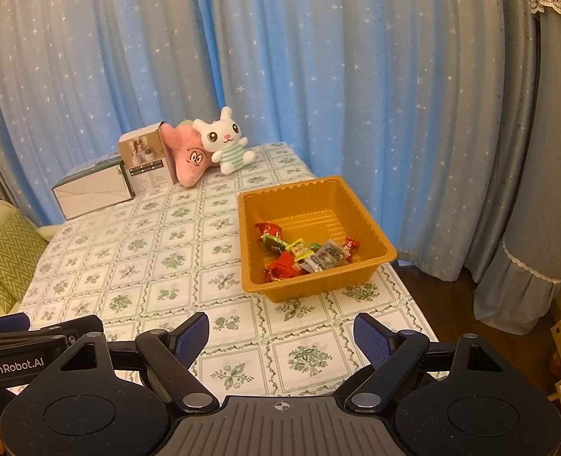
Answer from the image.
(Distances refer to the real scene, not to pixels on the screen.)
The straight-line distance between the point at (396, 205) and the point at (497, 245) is 55cm.
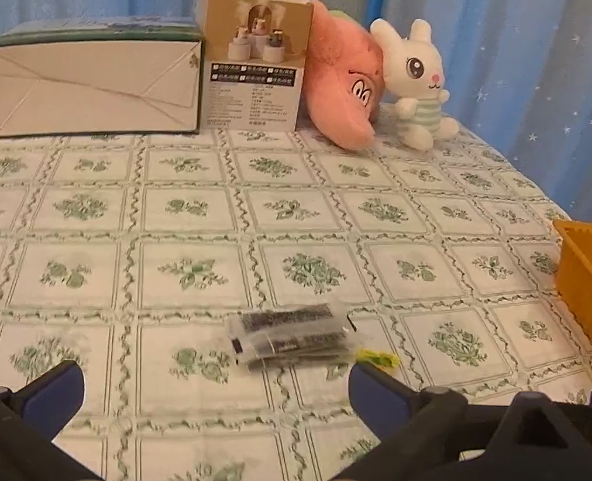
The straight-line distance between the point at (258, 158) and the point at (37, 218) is 26cm.
